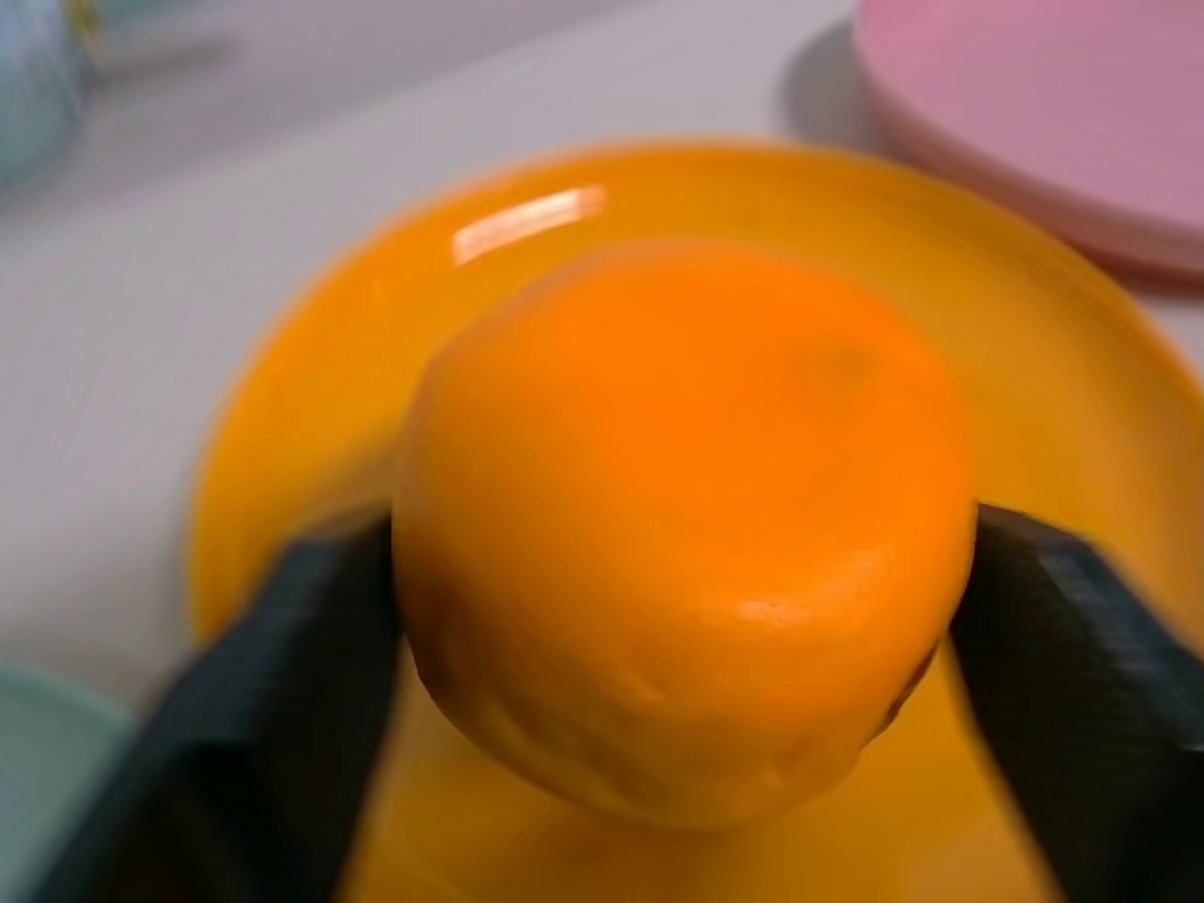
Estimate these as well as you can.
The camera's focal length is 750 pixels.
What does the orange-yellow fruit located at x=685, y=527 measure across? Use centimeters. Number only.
6.0
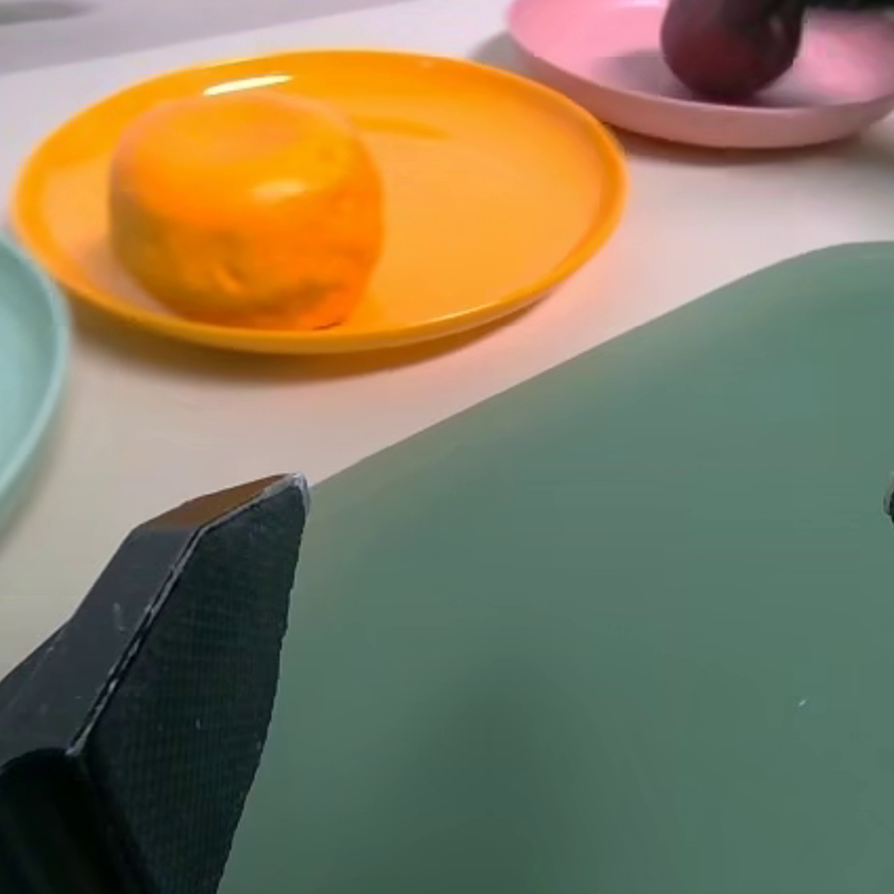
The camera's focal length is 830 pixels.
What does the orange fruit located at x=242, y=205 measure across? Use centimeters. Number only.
7.1
